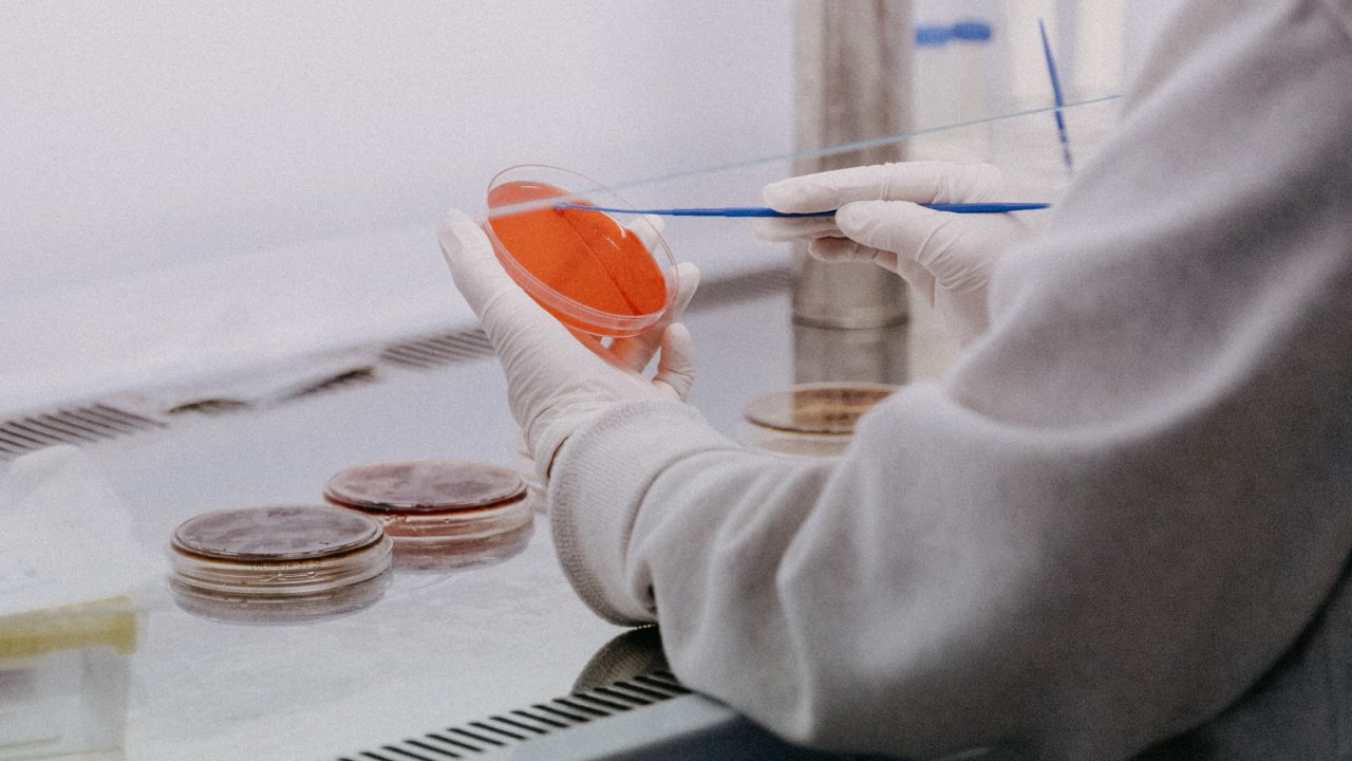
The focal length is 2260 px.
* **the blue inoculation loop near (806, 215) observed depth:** 1020 mm
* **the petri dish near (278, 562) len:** 85 mm
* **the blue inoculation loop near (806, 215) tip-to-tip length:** 210 mm
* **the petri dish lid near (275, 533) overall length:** 84 mm
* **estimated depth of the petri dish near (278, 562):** 867 mm
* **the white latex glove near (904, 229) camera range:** 1025 mm
